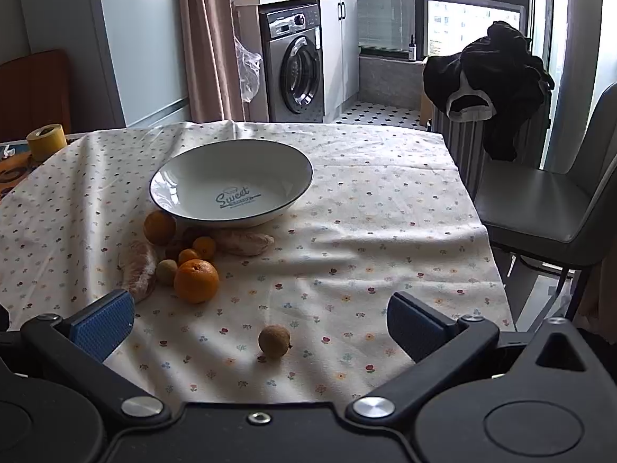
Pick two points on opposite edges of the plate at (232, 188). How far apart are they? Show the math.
Physical size ~ 20.6 cm
Edge pixels: (148, 185), (311, 181)
Size in pixels = sqrt((311 - 148)**2 + (185 - 181)**2) = 163 px
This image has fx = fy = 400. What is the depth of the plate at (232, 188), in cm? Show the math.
Distance = focal length * physical size / size in pixels = 400 * 20.6 / 163 = 50.6 cm
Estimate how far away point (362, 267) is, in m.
0.388
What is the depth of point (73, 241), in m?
0.466
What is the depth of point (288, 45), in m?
1.950
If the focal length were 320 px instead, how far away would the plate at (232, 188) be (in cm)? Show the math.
Distance = focal length * physical size / size in pixels = 320 * 20.6 / 163 = 40.4 cm
